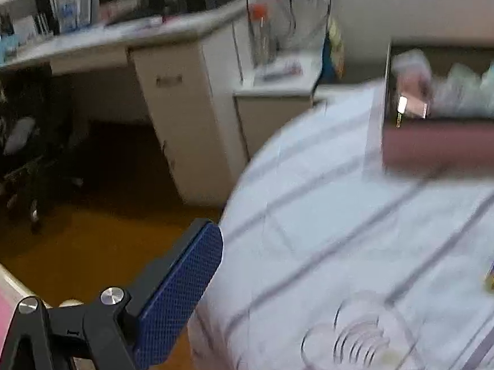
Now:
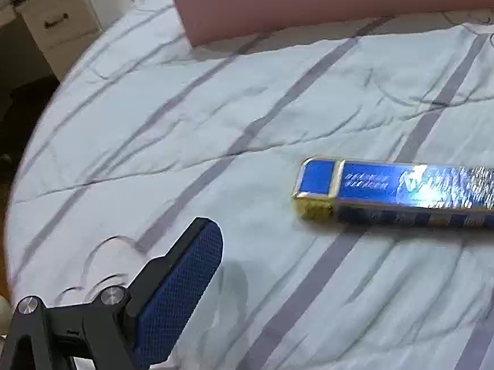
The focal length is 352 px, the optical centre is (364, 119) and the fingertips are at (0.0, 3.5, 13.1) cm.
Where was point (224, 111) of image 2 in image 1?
[428, 223]
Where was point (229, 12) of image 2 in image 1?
[421, 152]
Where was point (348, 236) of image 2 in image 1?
out of view
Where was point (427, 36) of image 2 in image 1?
out of view
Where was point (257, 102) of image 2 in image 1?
[450, 220]
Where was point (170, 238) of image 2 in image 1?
[412, 297]
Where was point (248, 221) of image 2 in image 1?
[461, 289]
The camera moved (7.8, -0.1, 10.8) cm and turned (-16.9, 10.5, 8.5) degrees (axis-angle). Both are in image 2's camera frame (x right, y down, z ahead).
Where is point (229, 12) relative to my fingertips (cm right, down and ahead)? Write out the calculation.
In image 1: (421, 152)
Lens distortion: too large to triangulate
Depth by eye ≈ 21.0 cm
Right of the camera ≈ -8.7 cm
Down from the camera ≈ -7.0 cm
Offset = (right, down, depth) − fingertips = (-8.7, -7.0, 21.0) − (0.0, 3.5, 13.1) = (-8.7, -10.5, 7.9) cm
If I closed now, would that point be between the fingertips? no
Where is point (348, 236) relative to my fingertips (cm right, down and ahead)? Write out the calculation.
In image 1: out of view, so can't triangulate
Depth by eye ≈ 12.1 cm
Right of the camera ≈ -0.6 cm
Down from the camera ≈ 4.2 cm
Offset = (right, down, depth) − fingertips = (-0.6, 4.2, 12.1) − (0.0, 3.5, 13.1) = (-0.6, 0.7, -1.0) cm
If I closed now, would that point be between the fingertips? yes
